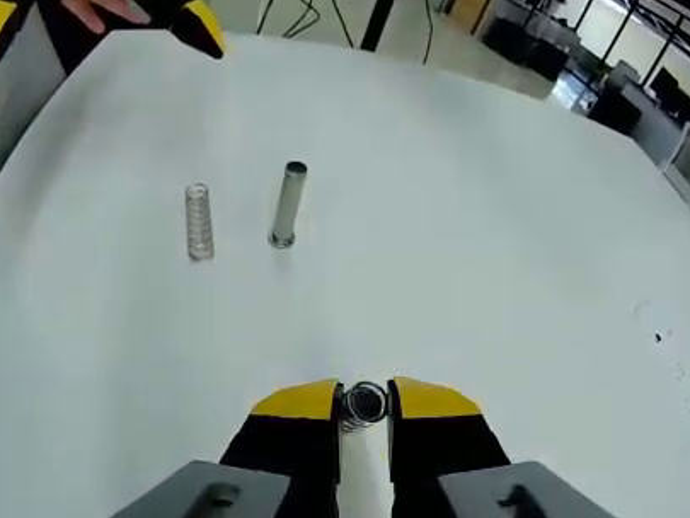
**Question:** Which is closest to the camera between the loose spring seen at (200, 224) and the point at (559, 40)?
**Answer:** loose spring seen at (200, 224)

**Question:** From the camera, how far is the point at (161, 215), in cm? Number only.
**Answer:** 20.6

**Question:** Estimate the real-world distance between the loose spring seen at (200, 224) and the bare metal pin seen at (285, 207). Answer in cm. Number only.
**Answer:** 5.7

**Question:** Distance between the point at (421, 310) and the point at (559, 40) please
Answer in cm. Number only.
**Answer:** 562.1

